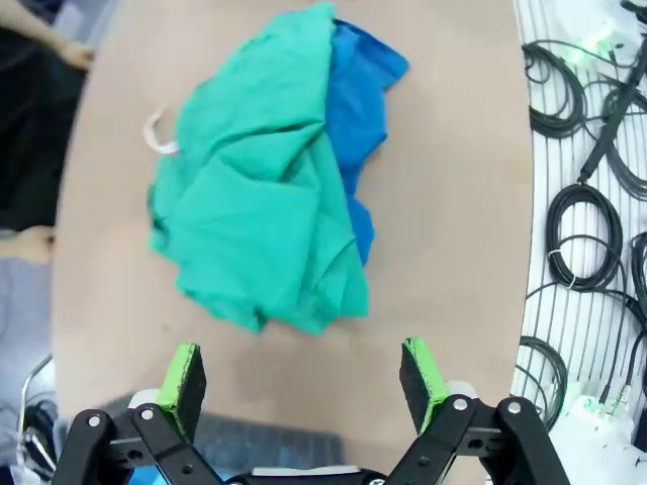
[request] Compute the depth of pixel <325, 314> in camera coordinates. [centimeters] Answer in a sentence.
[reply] The distance from the camera to pixel <325, 314> is 31.3 cm.
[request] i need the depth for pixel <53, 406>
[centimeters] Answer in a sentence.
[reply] From the viewpoint of this photo, pixel <53, 406> is 128.9 cm away.
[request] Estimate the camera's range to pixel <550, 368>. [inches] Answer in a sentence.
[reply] In camera coordinates, pixel <550, 368> has a depth of 19.8 in.
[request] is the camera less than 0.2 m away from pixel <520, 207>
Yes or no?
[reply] no
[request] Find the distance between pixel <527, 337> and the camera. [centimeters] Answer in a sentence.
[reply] The estimated depth of pixel <527, 337> from the camera is 50.4 cm.
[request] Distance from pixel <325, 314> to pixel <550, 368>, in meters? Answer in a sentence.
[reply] The 3D distance between pixel <550, 368> and pixel <325, 314> comes to 0.447 m.
